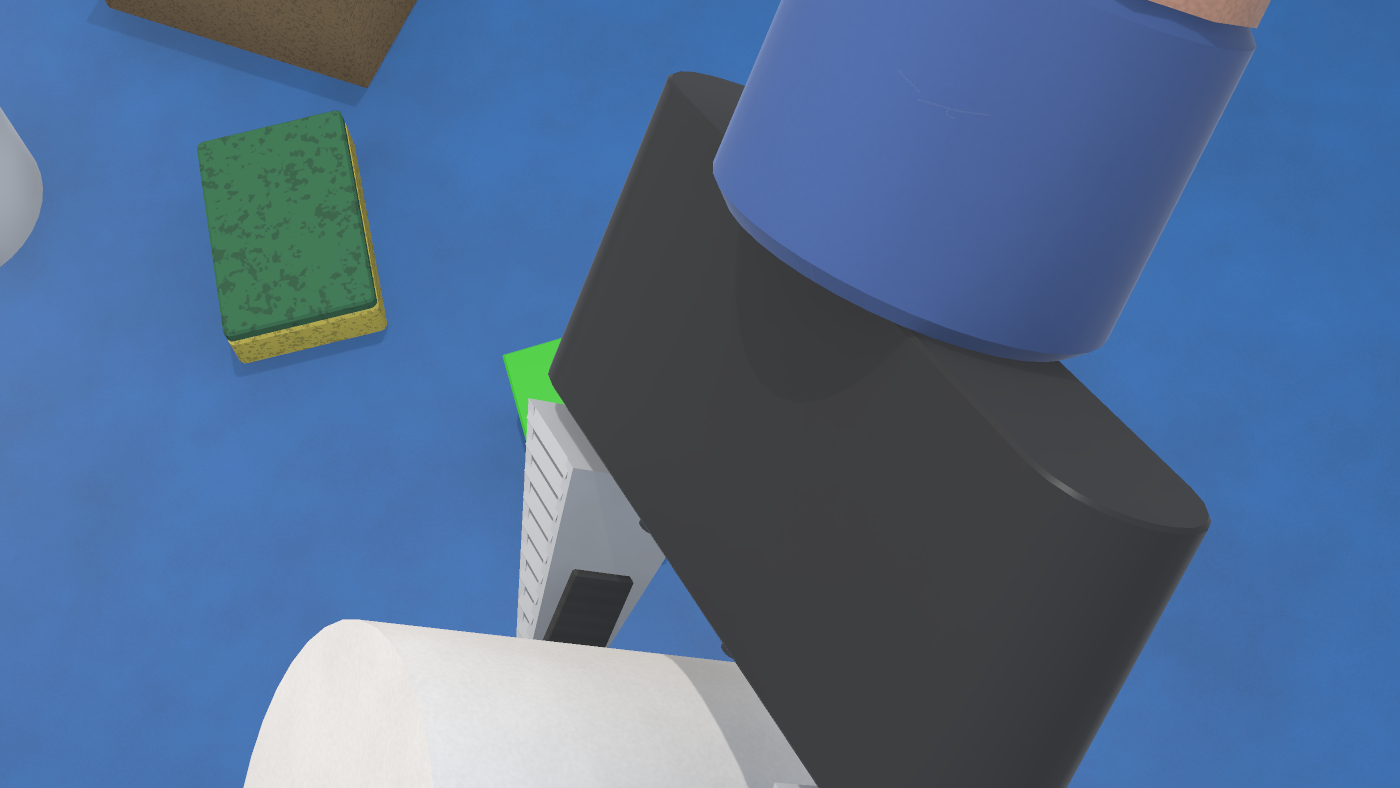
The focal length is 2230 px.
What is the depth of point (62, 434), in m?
0.84
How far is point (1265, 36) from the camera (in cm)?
86.9
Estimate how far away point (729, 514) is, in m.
0.33
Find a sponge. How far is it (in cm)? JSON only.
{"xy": [290, 237], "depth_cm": 83.9}
